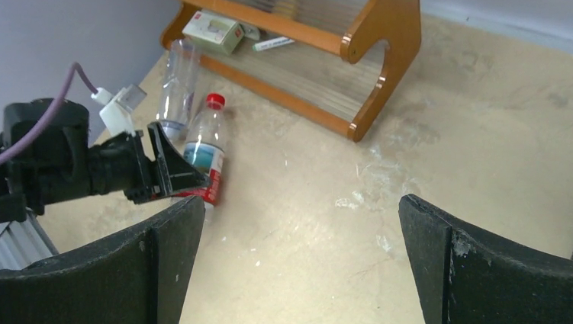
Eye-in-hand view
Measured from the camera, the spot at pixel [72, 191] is 0.385 m away.
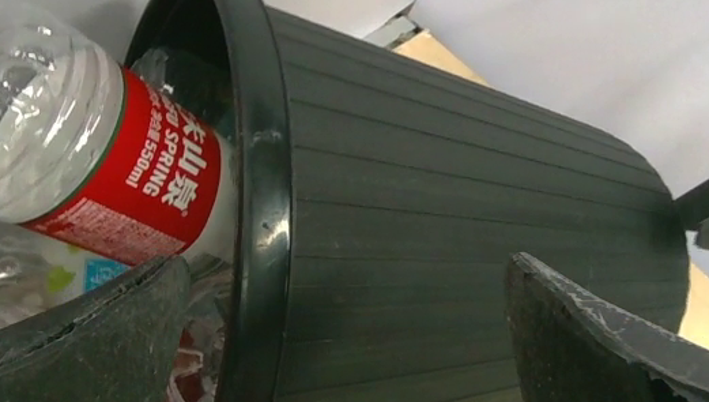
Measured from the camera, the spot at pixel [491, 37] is 0.672 m away.
